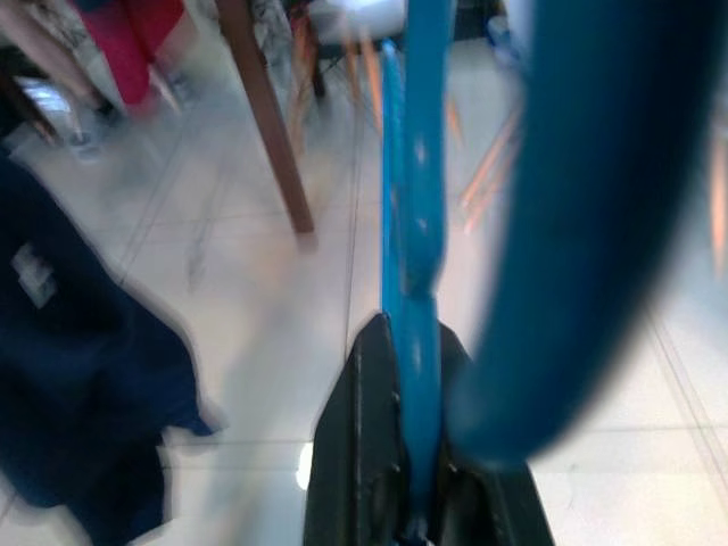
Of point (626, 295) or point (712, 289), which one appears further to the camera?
point (712, 289)

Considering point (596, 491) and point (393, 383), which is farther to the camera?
point (596, 491)

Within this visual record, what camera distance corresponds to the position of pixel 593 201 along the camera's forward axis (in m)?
0.061

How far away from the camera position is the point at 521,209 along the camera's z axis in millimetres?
68

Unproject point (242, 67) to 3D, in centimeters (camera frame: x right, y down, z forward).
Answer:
(-24.3, -39.6, 93.7)

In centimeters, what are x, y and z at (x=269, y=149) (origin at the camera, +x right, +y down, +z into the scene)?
(-21.5, -26.1, 106.4)

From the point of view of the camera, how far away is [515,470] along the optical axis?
2.65 inches

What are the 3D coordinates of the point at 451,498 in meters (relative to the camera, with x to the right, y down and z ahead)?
(0.013, 0.034, 0.066)

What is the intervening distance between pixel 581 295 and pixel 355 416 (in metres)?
0.037

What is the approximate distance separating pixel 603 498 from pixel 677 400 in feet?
0.669

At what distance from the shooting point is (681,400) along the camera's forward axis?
2.429 feet

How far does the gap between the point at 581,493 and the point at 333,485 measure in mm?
797

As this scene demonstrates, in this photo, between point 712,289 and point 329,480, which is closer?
point 329,480

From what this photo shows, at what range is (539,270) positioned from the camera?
6.7cm

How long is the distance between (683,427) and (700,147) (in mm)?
850

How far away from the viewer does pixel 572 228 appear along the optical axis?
0.063 m

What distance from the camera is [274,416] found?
871 mm

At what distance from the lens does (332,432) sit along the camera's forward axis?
6.8 cm

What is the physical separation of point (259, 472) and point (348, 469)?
858 mm

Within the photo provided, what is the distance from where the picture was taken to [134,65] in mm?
874
